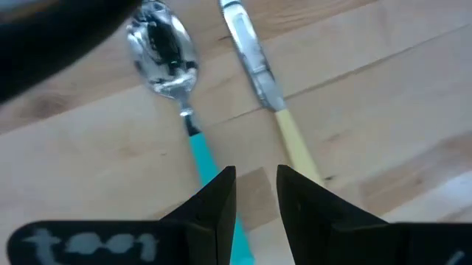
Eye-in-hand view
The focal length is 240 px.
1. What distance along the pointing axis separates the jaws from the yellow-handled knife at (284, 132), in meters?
roughly 0.072 metres
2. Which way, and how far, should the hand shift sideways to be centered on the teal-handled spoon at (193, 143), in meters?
left: 0.040 metres
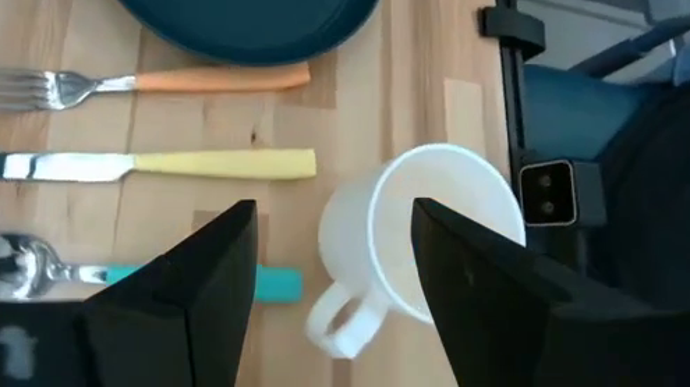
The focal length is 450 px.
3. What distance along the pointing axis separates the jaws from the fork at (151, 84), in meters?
roughly 0.175 metres
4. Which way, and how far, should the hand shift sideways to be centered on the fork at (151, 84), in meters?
left: 0.101 metres
